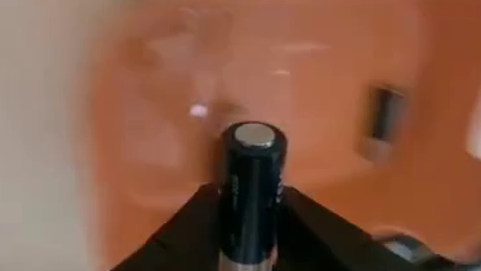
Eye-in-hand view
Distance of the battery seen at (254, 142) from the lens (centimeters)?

Approx. 8.7 centimetres.

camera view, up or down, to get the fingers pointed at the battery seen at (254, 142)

Up.

